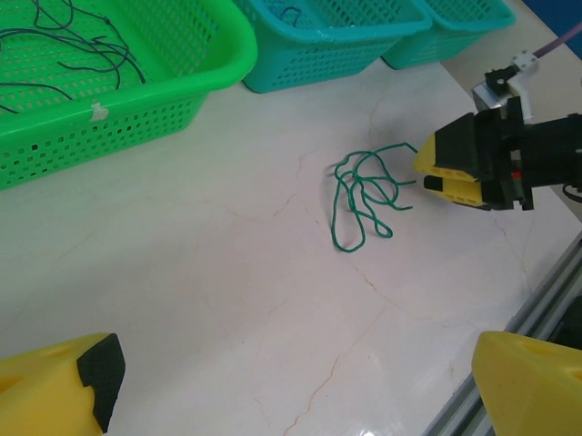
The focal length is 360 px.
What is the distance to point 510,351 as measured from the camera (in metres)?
0.079

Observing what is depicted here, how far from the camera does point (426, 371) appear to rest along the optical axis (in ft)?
1.023

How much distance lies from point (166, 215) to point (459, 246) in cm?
32.1

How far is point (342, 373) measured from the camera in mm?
281

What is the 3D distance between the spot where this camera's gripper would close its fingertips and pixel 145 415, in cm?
17.6

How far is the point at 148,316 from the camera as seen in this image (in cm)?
24.5

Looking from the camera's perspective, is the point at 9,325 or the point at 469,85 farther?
the point at 469,85

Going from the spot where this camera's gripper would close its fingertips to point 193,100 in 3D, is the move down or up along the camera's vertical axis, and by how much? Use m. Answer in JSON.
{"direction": "up", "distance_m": 0.127}

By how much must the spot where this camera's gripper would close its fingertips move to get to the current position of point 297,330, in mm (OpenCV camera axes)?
(3, 55, 190)

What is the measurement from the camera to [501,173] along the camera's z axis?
1.011 feet

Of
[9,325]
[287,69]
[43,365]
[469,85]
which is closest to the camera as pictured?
[43,365]

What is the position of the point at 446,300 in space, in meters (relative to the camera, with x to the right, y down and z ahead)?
(0.157, 0.084, 0.362)

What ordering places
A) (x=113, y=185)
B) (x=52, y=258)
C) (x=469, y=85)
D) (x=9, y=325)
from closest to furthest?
1. (x=9, y=325)
2. (x=52, y=258)
3. (x=113, y=185)
4. (x=469, y=85)

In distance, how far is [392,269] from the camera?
0.354 m

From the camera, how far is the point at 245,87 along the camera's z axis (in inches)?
15.59

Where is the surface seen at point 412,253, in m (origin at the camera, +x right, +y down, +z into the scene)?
(0.127, 0.038, 0.375)

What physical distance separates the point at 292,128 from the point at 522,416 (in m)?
0.351

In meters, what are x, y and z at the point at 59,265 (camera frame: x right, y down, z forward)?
(-0.155, 0.032, 0.237)

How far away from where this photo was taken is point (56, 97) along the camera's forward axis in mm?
290

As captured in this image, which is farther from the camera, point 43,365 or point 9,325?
point 9,325

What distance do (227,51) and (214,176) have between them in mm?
105

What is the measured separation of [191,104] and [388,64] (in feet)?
1.253

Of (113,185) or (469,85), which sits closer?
(113,185)

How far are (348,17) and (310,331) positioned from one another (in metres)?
0.431

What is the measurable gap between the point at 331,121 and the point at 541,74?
1.389 ft

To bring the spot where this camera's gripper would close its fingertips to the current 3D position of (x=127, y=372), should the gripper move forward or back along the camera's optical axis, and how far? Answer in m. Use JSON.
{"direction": "forward", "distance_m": 0.130}

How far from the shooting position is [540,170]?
11.77 inches
